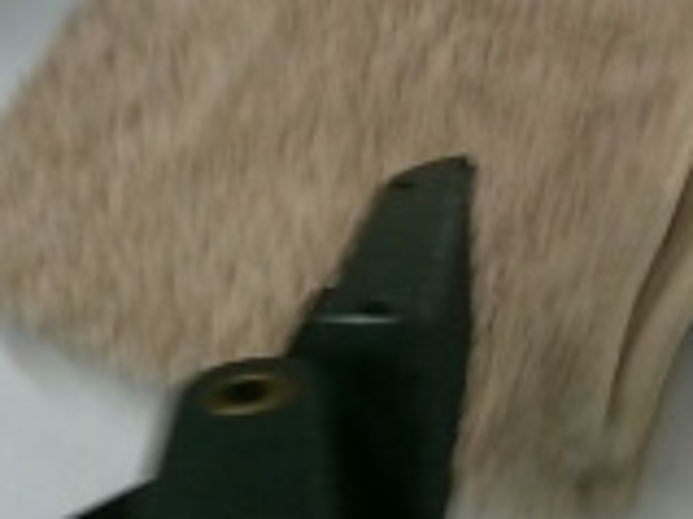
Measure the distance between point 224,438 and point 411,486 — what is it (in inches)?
0.62

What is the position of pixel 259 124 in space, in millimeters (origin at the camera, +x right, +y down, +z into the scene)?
(-14, -23, 167)

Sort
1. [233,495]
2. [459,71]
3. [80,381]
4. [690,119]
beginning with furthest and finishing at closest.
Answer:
[80,381] → [459,71] → [690,119] → [233,495]

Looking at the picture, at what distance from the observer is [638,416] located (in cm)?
12.6

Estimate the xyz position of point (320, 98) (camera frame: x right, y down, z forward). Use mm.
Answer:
(-4, -27, 164)

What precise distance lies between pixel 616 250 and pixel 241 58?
78 mm

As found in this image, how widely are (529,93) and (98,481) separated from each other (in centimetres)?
9.0

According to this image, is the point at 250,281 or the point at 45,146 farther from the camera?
the point at 45,146

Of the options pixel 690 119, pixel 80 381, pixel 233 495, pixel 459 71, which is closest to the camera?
pixel 233 495

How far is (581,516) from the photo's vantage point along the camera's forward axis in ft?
0.417

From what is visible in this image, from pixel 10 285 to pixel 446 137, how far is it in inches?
3.23

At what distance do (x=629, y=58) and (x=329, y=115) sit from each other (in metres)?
0.051

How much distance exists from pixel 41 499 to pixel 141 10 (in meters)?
0.088

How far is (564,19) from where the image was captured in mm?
148

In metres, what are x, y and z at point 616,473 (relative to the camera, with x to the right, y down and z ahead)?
(0.036, 0.029, 0.126)

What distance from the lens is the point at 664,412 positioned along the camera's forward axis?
12.7cm

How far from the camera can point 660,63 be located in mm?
137

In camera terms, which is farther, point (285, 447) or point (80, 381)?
point (80, 381)

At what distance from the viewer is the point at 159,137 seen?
6.92 inches

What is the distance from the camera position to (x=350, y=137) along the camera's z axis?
159 mm

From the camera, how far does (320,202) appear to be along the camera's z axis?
0.157 metres

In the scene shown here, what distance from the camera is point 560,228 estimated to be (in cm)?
13.7
